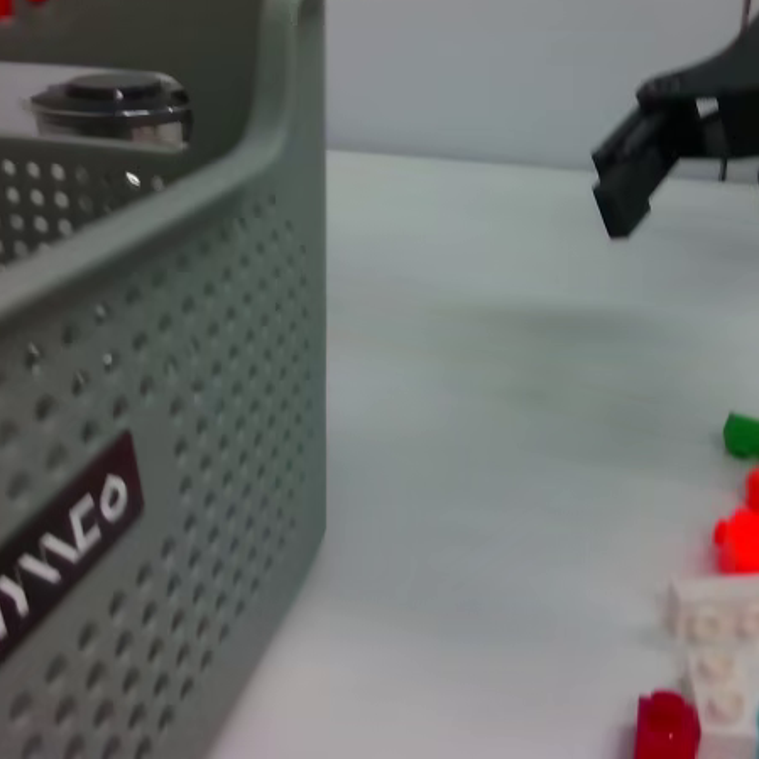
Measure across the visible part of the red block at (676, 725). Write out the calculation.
True size ≈ 1.6 cm
Opposite edges: (638, 725), (698, 725)
Size in pixels = 698 - 638 = 60 px
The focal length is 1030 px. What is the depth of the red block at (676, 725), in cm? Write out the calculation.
Distance = focal length × true size / size in pixels = 1030 × 1.6 / 60 = 27.5 cm
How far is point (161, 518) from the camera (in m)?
0.224
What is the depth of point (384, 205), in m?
0.747
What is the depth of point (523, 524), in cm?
38.1
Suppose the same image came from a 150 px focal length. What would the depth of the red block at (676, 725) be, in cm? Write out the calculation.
Distance = focal length × true size / size in pixels = 150 × 1.6 / 60 = 4.0 cm
